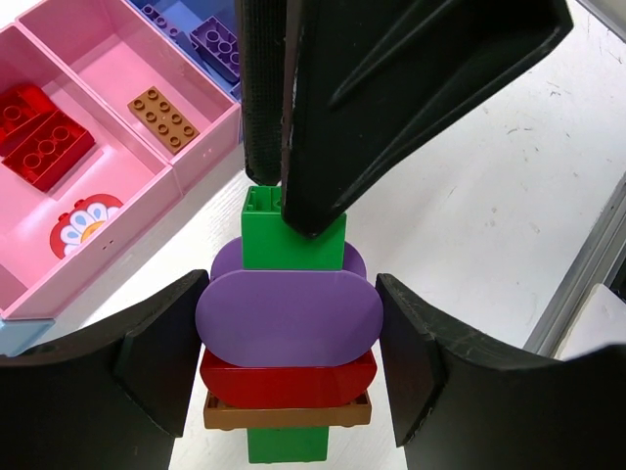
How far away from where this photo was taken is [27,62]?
1.043ft

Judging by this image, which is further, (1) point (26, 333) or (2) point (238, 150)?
(2) point (238, 150)

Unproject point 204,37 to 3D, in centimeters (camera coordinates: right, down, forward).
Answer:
(-9.9, -19.7, 37.4)

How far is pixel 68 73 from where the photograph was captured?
28.9cm

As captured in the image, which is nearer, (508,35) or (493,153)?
(508,35)

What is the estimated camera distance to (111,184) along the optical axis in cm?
34.5

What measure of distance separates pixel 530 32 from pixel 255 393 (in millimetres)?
132

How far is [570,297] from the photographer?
415 mm

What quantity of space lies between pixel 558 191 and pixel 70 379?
0.508m

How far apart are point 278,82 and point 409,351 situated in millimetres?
93

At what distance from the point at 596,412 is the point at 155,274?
1.124ft

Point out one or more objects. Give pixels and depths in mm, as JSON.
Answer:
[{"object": "orange brick", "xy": [162, 116], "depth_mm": 357}, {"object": "green brick", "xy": [293, 240], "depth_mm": 118}, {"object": "tray", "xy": [207, 147], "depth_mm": 318}, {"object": "tabletop", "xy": [469, 225], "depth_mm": 409}]

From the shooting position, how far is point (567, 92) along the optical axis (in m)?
0.472

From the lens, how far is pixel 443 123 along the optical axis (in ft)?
0.313

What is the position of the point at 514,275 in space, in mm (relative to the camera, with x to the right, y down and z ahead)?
(222, 39, 407)

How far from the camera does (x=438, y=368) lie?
0.254 ft

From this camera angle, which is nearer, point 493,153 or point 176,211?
point 176,211

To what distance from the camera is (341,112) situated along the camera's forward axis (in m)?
0.090
